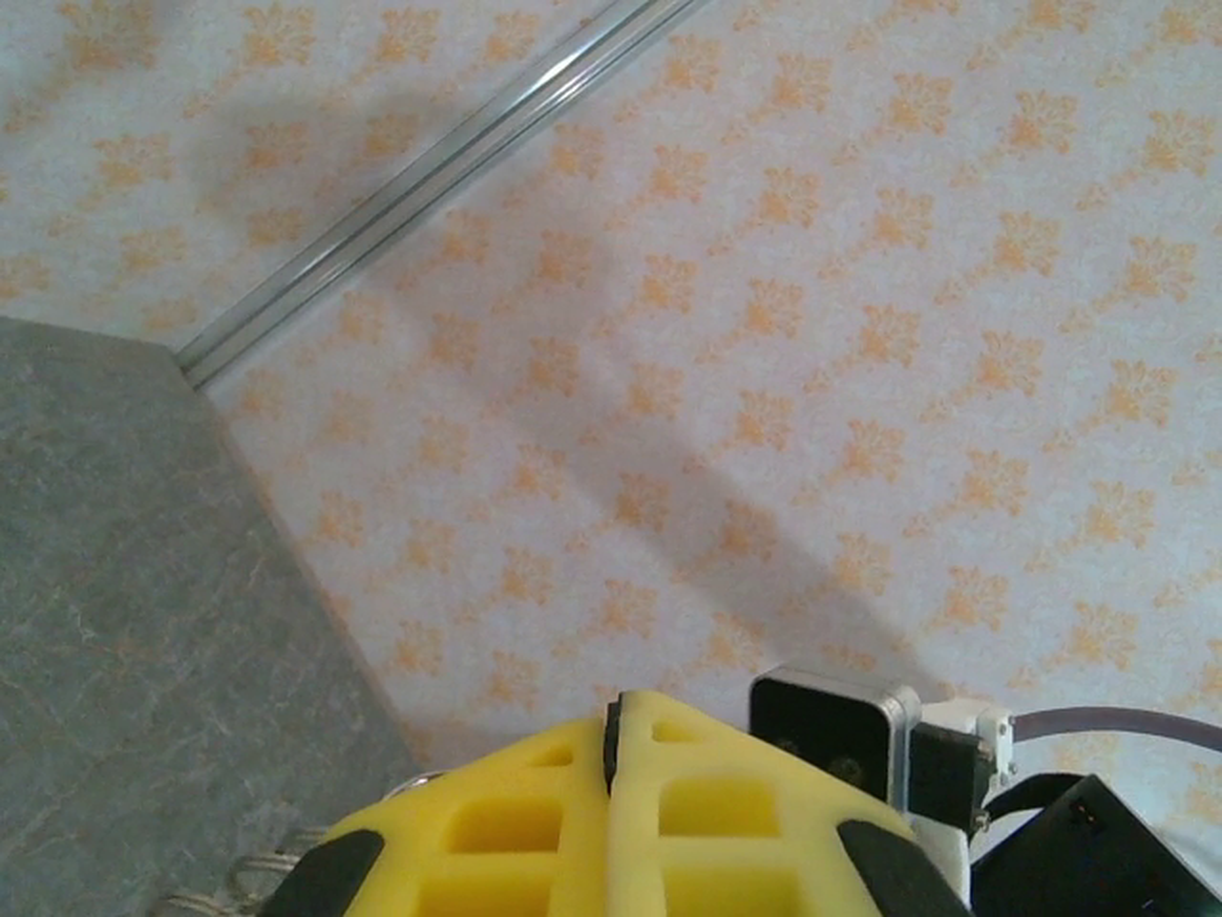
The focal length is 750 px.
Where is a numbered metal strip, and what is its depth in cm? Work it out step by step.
Position in the image: (625, 27)
Opposite edges: (421, 158), (449, 194)
Size in pixels = sqrt((449 - 421)**2 + (194 - 158)**2) = 46 px
Actual size ~ 3.8 cm
Distance = focal length * actual size / size in pixels = 750 * 3.8 / 46 = 62.0 cm
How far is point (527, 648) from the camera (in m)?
0.670
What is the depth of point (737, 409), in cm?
63.4
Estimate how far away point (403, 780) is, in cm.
61.3
